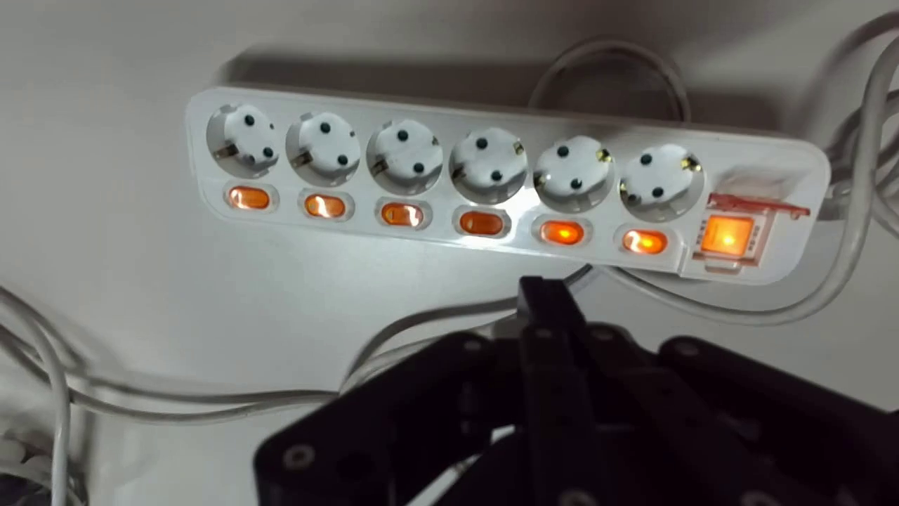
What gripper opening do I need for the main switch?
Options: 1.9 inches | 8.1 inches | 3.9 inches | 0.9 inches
0.9 inches
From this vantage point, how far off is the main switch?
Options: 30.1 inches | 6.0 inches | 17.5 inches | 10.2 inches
10.2 inches
